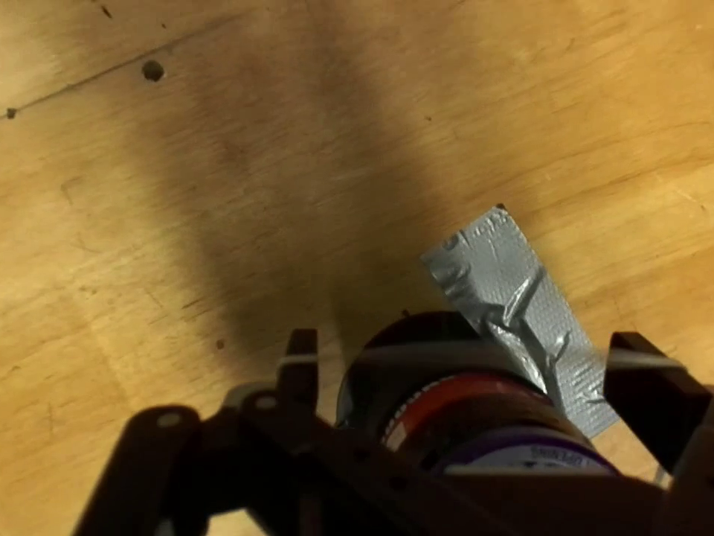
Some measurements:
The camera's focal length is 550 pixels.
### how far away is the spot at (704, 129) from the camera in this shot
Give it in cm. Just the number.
25.9

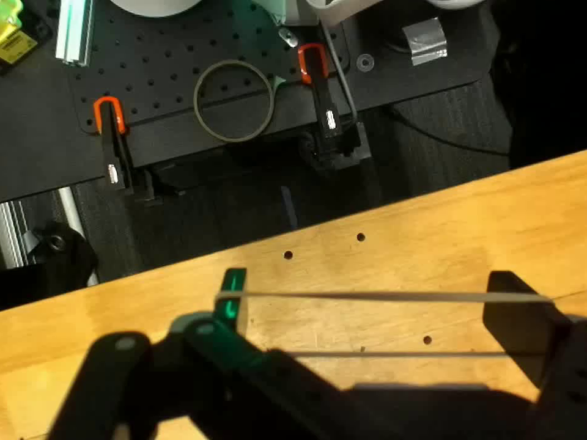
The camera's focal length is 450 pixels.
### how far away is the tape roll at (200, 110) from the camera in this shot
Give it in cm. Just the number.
47.5

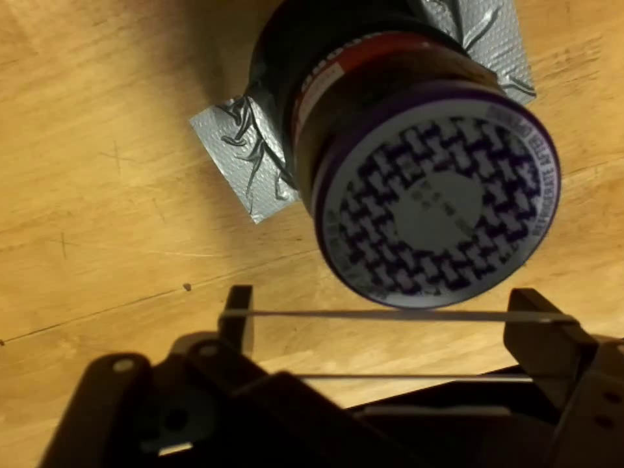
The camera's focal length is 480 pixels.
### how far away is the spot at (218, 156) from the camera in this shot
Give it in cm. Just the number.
25.2

